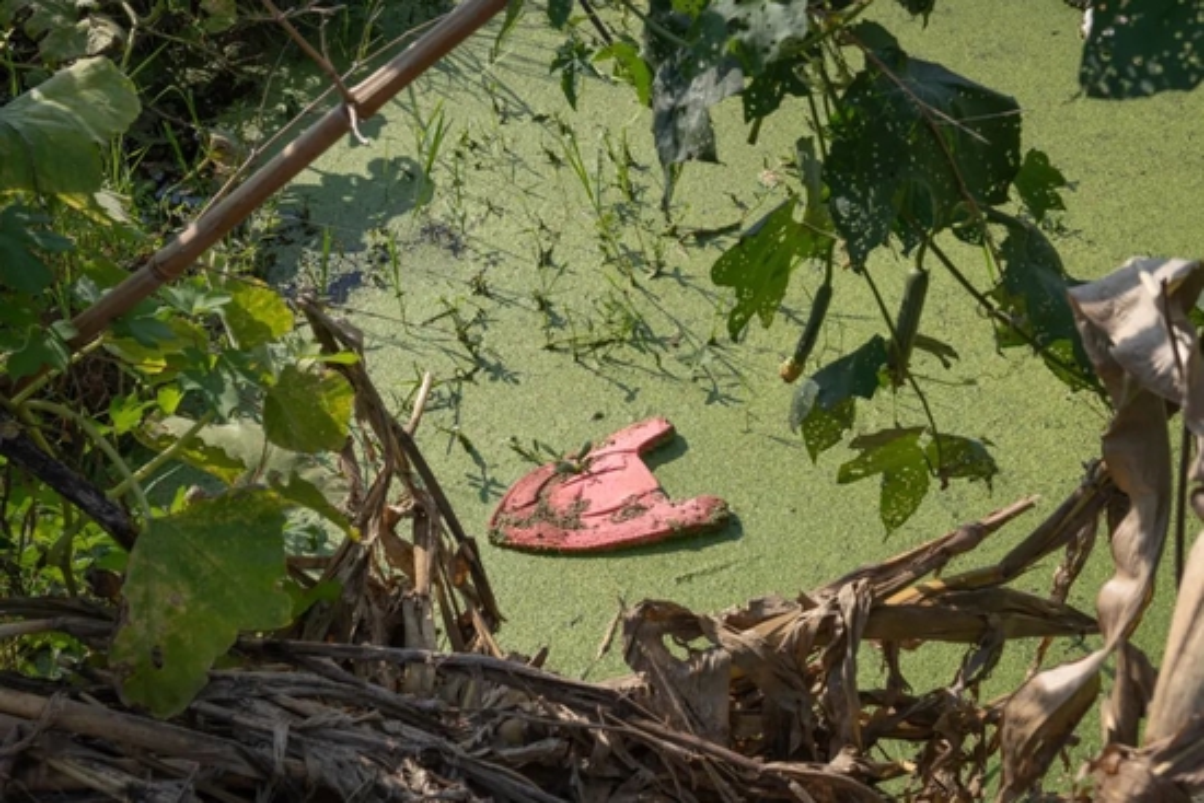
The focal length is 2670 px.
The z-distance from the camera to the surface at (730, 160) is 4.56 m.
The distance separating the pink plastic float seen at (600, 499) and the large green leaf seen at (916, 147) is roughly 1.48 m.
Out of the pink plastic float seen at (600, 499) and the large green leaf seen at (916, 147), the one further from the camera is the pink plastic float.
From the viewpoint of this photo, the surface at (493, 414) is 4.04 m away.
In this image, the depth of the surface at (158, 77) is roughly 4.83 m.
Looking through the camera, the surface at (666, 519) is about 3.75 m away.
